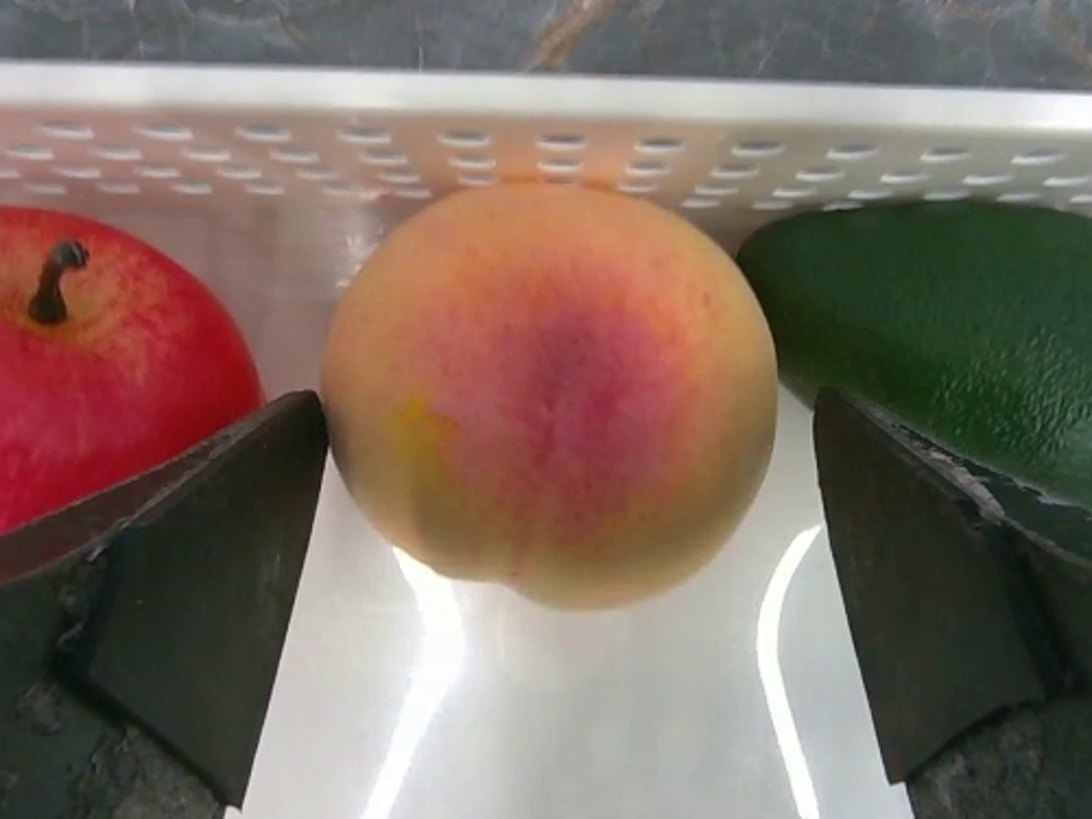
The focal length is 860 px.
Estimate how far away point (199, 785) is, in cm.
9.8
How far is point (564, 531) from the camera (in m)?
0.129
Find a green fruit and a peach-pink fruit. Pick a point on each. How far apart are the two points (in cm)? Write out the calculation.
Green fruit: pixel (1029, 337), depth ≈ 14.8 cm
Peach-pink fruit: pixel (553, 396), depth ≈ 12.8 cm
Gap across the image ≈ 8.3 cm
Depth gap = 14.8 - 12.8 = 2.0 cm
Total distance = sqrt(gap across the image^2 + depth gap^2) = sqrt(8.3^2 + 2.0^2) = 8.5 cm
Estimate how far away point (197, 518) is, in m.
0.098
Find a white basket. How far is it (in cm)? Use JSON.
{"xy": [437, 702], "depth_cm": 19.1}
